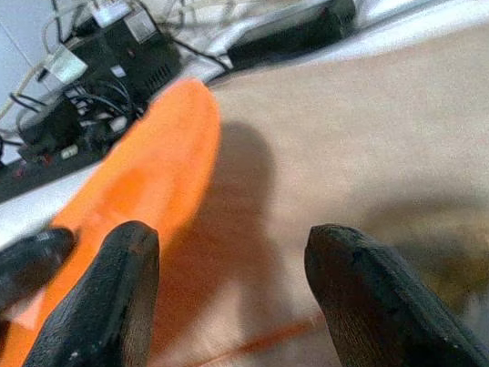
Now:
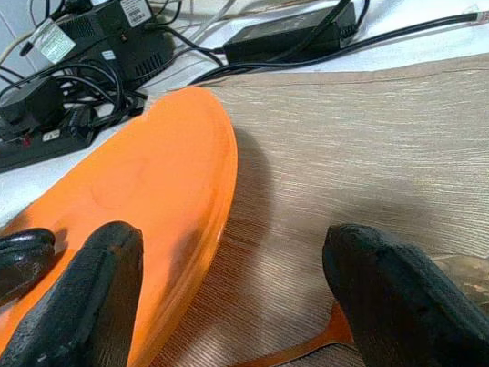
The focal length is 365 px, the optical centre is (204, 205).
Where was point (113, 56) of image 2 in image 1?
[123, 73]
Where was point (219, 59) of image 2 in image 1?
[224, 63]
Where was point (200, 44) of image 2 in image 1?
[207, 51]
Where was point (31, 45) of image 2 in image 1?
[47, 71]
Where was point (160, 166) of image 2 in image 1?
[168, 163]
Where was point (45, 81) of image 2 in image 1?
[60, 103]
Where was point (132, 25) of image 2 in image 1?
[139, 41]
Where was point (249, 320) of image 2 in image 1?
[259, 299]
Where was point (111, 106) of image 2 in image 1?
[124, 119]
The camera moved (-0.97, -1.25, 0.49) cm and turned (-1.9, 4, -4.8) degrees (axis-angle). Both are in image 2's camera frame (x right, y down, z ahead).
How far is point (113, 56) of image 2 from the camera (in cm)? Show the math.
In image 1: (123, 73)
Lens distortion: small
With the camera's turn undone = (123, 73) rotated by (1.9, -4, 4.8) degrees = (107, 49)
Parallax in y = 49 - 56 = -7 px, too small to triangulate
Depth: about 52.9 cm
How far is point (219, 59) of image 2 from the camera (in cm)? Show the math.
In image 1: (224, 63)
Lens distortion: small
With the camera's turn undone = (224, 63) rotated by (1.9, -4, 4.8) degrees = (211, 50)
Parallax in y = 50 - 59 = -9 px, too small to triangulate
Depth: about 48.2 cm
